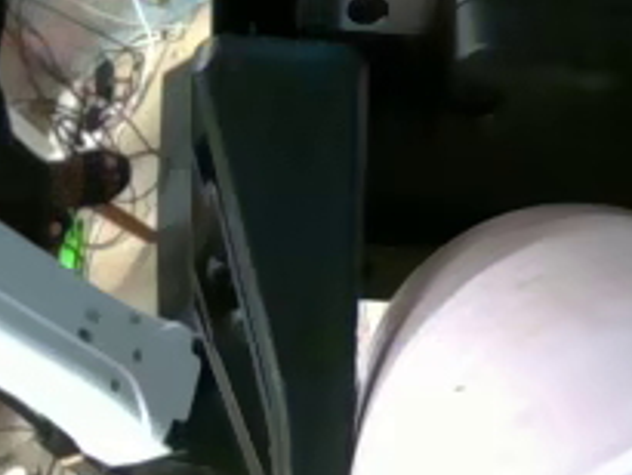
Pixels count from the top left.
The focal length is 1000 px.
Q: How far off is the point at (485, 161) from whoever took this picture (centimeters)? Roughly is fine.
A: 15 cm
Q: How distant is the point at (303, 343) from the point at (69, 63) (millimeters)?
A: 2681 mm
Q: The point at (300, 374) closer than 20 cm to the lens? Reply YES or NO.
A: YES
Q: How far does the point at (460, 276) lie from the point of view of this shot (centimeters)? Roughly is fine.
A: 12 cm
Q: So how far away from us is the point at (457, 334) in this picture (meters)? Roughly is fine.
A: 0.10 m
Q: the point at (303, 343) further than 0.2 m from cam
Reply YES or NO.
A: NO
